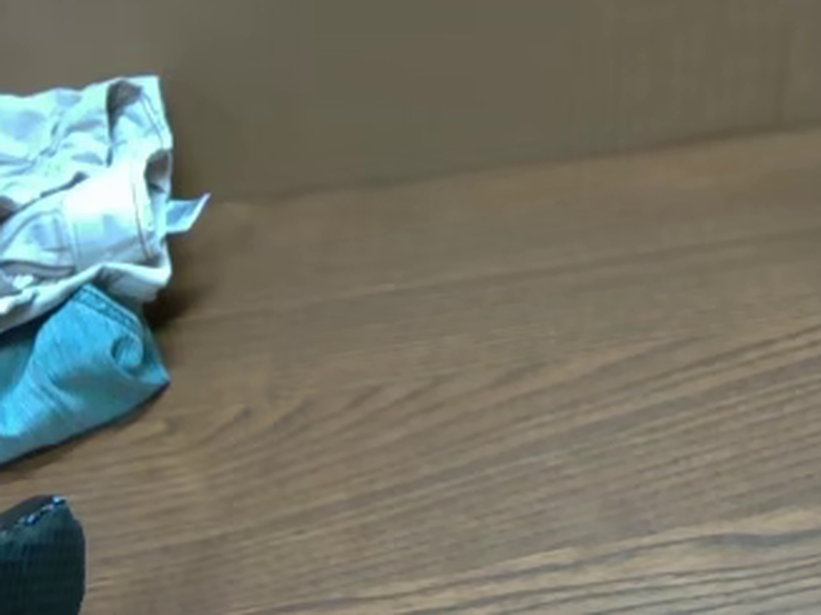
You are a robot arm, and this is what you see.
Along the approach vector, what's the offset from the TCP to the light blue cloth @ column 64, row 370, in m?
0.229 m.

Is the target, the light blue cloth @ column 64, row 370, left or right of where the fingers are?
Left.

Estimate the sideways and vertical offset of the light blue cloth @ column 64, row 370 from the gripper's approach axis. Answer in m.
Left: 0.183 m, down: 0.132 m.

